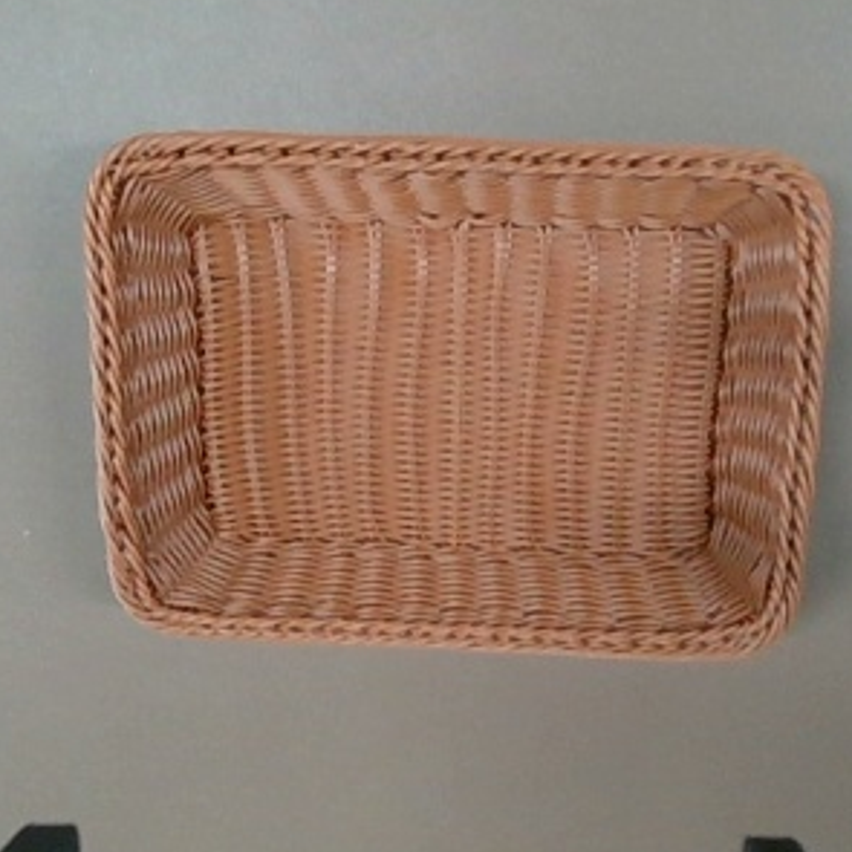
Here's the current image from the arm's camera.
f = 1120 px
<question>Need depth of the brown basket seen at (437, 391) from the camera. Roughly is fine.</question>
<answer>23 in from the camera.</answer>
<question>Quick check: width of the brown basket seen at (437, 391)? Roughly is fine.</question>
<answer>9 in</answer>
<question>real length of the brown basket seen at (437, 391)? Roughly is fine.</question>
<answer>I'd put the brown basket seen at (437, 391) at 14 in.</answer>
